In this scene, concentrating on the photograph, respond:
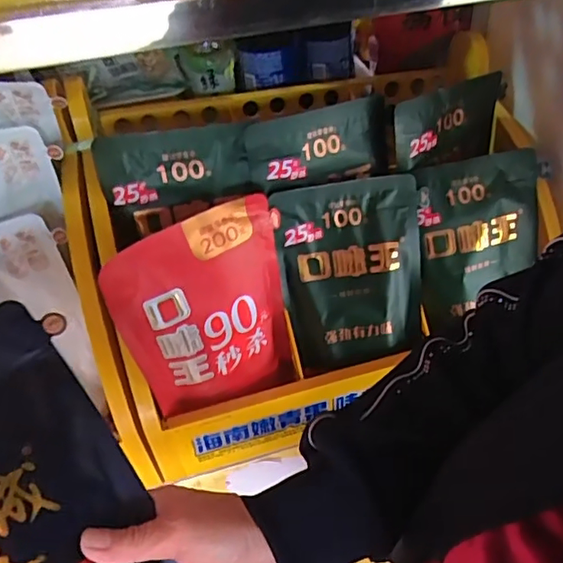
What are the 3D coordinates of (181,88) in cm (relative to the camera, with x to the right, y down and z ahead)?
(-12.7, -24.8, 74.0)

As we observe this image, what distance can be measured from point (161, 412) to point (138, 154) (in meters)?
0.249

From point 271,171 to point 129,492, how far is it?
34.2 centimetres

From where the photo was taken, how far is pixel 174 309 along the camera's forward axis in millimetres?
500

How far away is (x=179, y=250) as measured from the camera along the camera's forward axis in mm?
487

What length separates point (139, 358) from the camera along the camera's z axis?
51.1 cm

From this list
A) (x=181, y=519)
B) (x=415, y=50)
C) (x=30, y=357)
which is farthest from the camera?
(x=415, y=50)

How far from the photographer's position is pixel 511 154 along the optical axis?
59.6 centimetres

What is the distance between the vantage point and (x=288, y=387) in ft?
1.858

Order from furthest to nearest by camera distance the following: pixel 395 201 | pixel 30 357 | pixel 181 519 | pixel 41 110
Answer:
pixel 395 201 → pixel 41 110 → pixel 30 357 → pixel 181 519

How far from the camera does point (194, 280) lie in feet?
1.653

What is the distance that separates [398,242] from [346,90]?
236 millimetres

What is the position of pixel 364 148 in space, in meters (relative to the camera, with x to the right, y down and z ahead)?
(0.090, -0.143, 0.595)

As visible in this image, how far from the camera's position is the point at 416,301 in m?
0.602

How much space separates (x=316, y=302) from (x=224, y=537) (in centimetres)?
32.4

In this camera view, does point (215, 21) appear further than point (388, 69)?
No

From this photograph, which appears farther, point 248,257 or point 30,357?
point 248,257

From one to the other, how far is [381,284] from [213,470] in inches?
11.33

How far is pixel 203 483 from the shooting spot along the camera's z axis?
631mm

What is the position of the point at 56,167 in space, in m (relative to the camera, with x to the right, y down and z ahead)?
(-0.213, -0.108, 0.551)

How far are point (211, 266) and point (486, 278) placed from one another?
31.4cm

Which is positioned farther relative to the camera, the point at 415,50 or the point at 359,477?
the point at 415,50

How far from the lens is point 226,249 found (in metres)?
0.514
